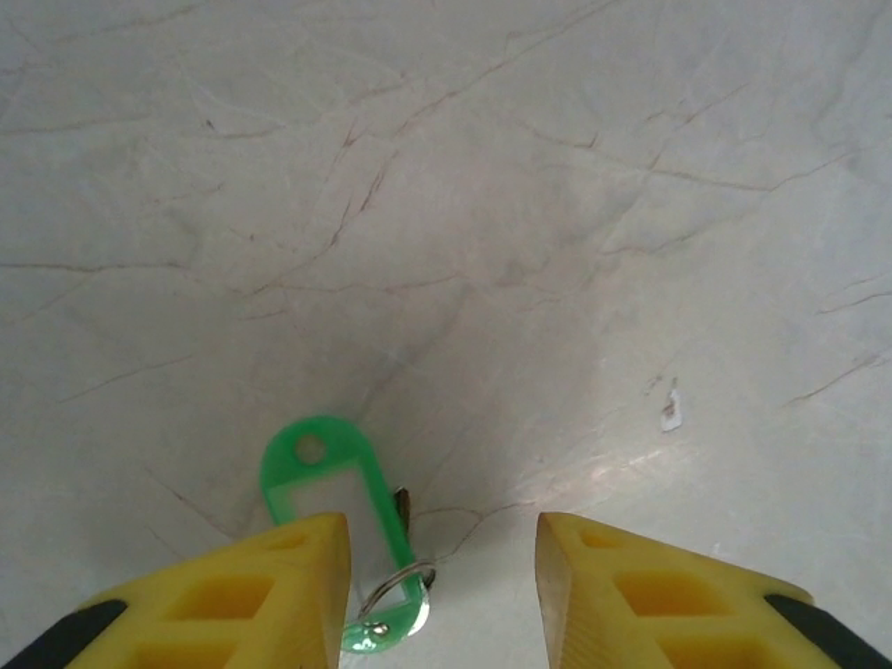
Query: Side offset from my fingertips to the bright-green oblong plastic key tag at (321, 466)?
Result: left by 2.3 cm
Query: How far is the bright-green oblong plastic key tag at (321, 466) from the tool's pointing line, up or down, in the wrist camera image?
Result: up by 0.4 cm
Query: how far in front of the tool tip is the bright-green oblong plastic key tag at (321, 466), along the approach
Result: 1.6 cm
